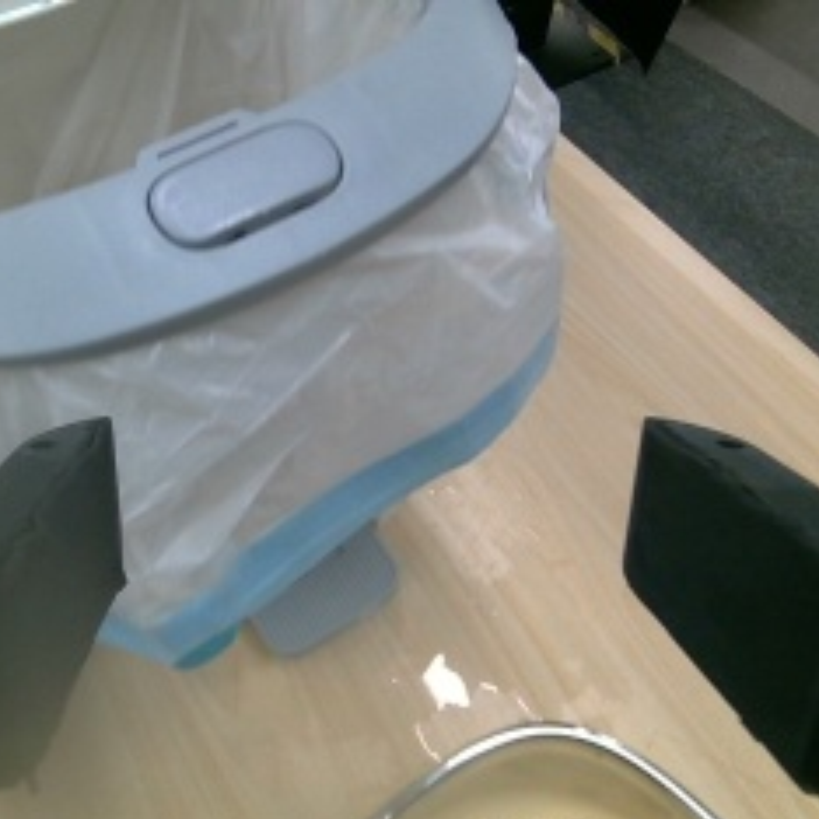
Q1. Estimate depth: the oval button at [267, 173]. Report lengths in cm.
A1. 15.6 centimetres.

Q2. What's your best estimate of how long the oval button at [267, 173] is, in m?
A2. Around 0.040 metres long.

